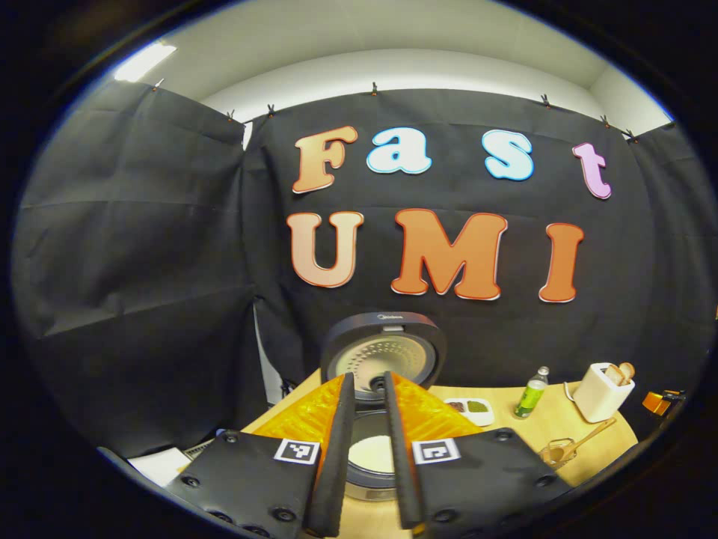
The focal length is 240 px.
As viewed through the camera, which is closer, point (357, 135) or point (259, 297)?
point (357, 135)

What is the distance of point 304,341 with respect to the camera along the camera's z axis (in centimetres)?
106.9

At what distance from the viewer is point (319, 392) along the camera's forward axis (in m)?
0.118

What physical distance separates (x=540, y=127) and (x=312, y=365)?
5.187ft

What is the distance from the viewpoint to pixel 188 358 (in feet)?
2.213

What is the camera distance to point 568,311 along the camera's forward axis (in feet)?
1.953

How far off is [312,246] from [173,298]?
56.9 cm

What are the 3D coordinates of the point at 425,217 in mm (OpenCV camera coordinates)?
(212, -189, 725)

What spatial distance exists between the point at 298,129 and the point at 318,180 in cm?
34.6

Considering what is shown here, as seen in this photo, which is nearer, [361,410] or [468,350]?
[361,410]

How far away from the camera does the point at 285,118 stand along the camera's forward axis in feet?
2.932

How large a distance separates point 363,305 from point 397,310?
0.420 ft

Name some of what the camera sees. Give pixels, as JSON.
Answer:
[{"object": "dark rice cooker", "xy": [373, 479]}]

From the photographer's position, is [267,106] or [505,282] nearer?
[505,282]

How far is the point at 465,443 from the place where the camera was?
0.057m

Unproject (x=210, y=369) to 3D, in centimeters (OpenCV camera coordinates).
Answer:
(-62.0, 46.4, 77.2)

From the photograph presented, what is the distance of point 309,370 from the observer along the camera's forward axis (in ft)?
3.705

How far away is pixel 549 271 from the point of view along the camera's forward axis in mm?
617
